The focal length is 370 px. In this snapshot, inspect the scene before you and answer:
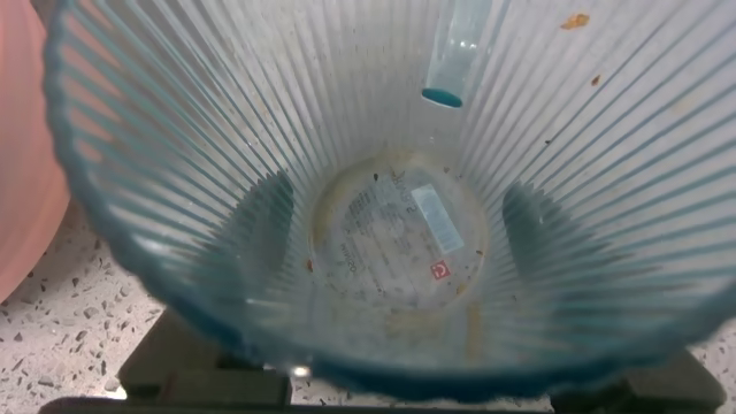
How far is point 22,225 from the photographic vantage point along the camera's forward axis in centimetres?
8.3

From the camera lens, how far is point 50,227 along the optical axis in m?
0.098

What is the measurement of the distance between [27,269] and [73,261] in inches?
1.43

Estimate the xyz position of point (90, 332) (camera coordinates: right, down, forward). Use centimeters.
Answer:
(-9.4, 4.2, 12.6)

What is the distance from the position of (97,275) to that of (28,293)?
22mm

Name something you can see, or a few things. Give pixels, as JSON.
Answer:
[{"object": "empty cup", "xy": [391, 240]}]

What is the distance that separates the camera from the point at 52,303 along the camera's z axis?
0.126 m

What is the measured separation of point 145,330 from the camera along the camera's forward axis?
129 millimetres

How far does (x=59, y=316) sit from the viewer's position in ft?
0.411

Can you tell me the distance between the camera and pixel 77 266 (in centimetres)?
12.9

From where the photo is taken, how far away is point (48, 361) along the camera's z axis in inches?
4.83

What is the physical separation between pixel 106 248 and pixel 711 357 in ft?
0.816

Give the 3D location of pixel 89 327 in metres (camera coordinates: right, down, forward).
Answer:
(-0.094, 0.040, 0.126)

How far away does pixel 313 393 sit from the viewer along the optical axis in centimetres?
13.3
